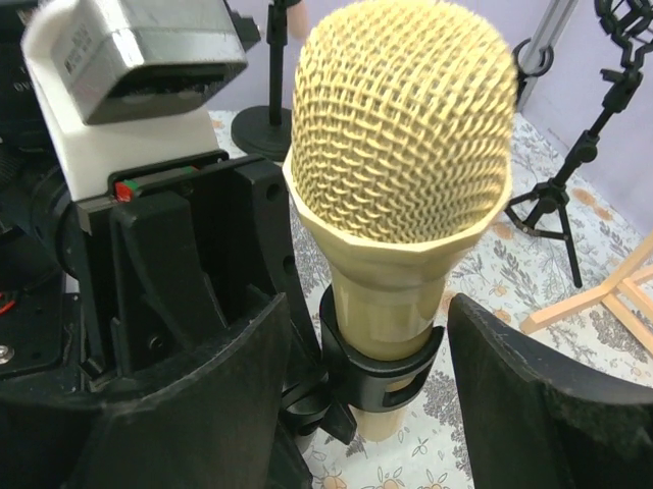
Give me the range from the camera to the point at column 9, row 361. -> Approx. 35 centimetres
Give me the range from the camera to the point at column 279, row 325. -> Approx. 13 centimetres
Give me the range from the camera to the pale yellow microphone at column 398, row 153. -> Approx. 8 centimetres
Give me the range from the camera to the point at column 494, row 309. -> Approx. 46 centimetres
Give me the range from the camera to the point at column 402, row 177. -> Approx. 8 centimetres
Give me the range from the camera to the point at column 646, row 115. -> Approx. 60 centimetres
